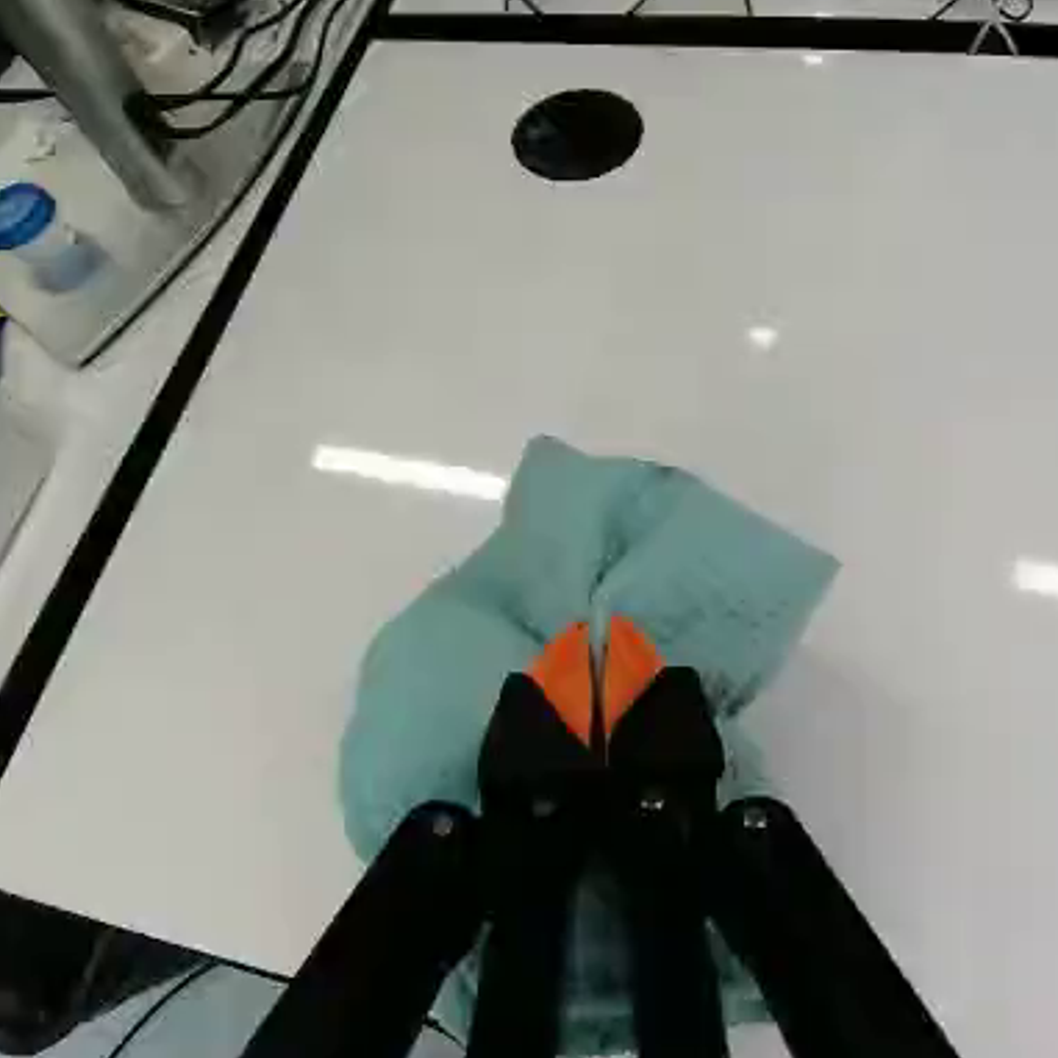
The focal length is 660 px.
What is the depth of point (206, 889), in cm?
26.3
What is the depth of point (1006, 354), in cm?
33.0
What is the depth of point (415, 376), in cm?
36.0
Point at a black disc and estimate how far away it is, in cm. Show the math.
Pixel: (581, 134)
Edges: (515, 134), (640, 134)
Apparent size = 640 - 515 = 125 px
Actual size ≈ 8.1 cm
Distance = focal length × actual size / apparent size = 660 × 8.1 / 125 = 42.8 cm
